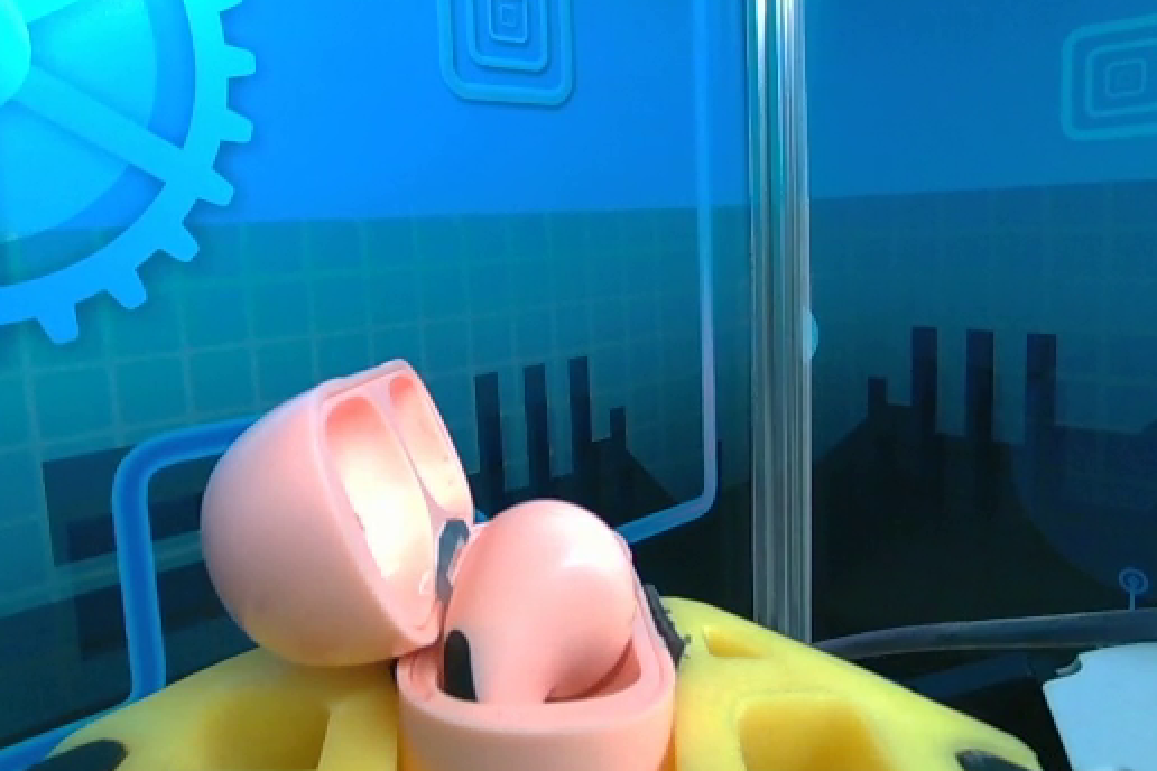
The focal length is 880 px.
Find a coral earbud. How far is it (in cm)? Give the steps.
Pixel: (541, 608)
Endpoints: (449, 601), (637, 601)
Size in pixels = 637 - 449 = 188 px
Physical size ~ 1.6 cm
Distance = focal length * physical size / size in pixels = 880 * 1.6 / 188 = 7.5 cm
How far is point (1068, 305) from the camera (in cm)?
61.3
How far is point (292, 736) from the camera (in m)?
0.069
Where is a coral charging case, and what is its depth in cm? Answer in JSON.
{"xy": [328, 507], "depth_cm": 6.8}
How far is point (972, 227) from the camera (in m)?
0.656
